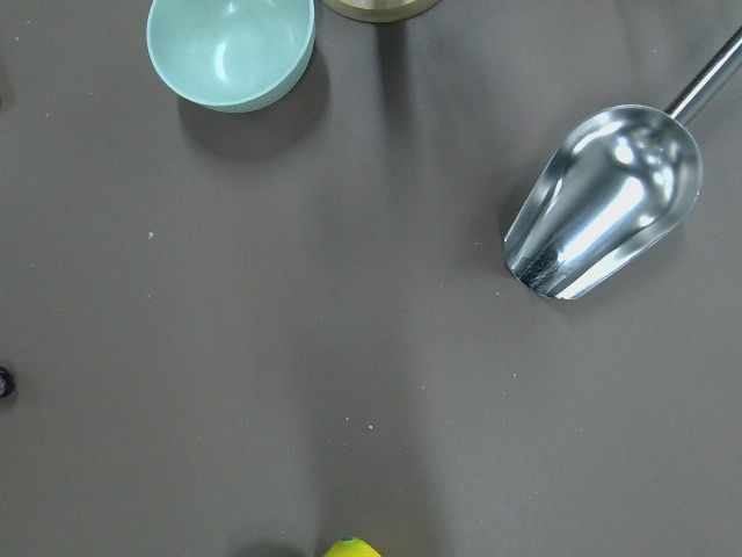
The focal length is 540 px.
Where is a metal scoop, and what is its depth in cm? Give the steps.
Pixel: (603, 203)
Endpoints: (598, 113), (680, 221)
Size in the image = √((680 - 598)² + (221 - 113)²) = 136 px
Physical size ≈ 9.5 cm
Distance from the camera = focal length × physical size / size in the image = 540 × 9.5 / 136 = 37.7 cm
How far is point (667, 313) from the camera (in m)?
0.397
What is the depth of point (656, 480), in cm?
38.7
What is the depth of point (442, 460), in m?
0.409
